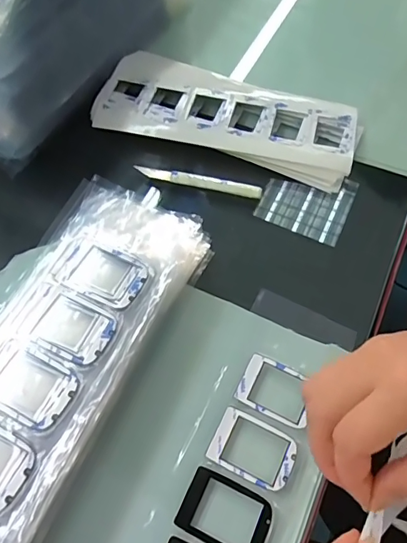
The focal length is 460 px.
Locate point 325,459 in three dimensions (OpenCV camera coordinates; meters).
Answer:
(0.063, 0.097, 0.235)

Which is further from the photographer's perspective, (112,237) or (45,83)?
(45,83)

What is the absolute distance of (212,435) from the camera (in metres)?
0.29

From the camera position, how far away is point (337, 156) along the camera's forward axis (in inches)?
15.51

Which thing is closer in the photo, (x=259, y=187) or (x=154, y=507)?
(x=154, y=507)

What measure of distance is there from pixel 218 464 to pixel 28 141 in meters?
0.31

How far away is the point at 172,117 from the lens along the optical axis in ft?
1.38

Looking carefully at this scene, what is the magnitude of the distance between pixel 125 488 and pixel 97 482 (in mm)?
17

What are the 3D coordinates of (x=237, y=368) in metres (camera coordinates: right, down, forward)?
(0.023, 0.066, 0.315)

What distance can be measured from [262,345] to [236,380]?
3.4 cm

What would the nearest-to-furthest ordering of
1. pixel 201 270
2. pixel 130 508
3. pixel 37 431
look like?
pixel 37 431, pixel 130 508, pixel 201 270

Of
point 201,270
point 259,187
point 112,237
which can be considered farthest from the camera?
point 259,187

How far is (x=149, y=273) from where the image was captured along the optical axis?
0.29m

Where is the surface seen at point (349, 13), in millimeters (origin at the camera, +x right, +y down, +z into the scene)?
(176, -311, 557)

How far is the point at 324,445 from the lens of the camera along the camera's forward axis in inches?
9.17

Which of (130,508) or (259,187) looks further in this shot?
(259,187)

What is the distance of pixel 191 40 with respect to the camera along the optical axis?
1.767ft

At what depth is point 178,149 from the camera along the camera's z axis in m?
0.41

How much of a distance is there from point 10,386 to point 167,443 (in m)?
0.10

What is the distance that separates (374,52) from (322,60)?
0.222 ft

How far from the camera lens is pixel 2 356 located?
0.27m

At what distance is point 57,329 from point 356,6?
1.737 ft

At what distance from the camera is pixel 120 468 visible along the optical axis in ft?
0.91
